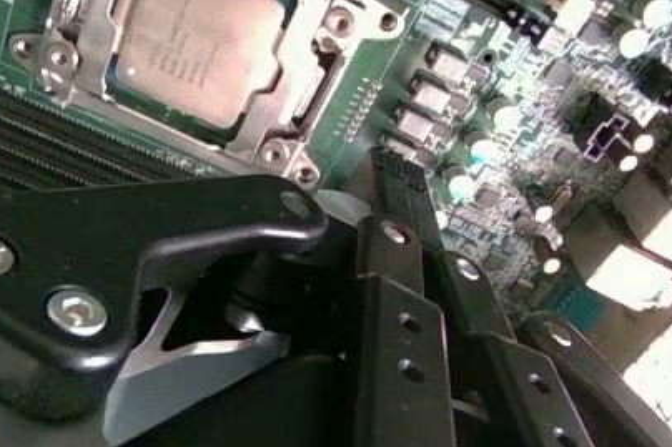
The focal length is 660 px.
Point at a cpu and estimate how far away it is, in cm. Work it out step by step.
Pixel: (200, 39)
Edges: (132, 9), (276, 74)
Span in the image = √((276 − 132)² + (74 − 9)²) = 158 px
True span ≈ 4.4 cm
Distance = focal length × true span / span in the image = 660 × 4.4 / 158 = 18.4 cm
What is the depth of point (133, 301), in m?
0.079
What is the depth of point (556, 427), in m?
0.085
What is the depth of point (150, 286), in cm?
9.2
